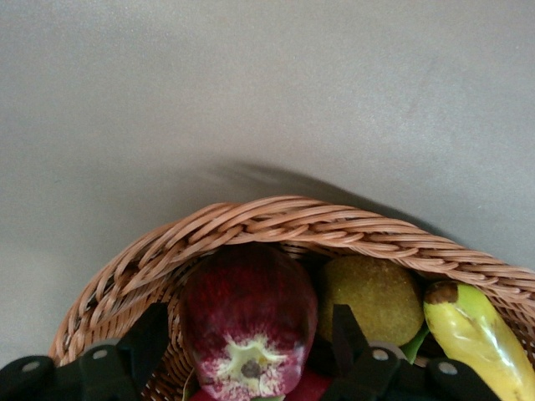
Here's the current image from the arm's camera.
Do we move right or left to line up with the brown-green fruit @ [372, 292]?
I'd say right.

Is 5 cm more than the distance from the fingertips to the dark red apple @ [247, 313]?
yep

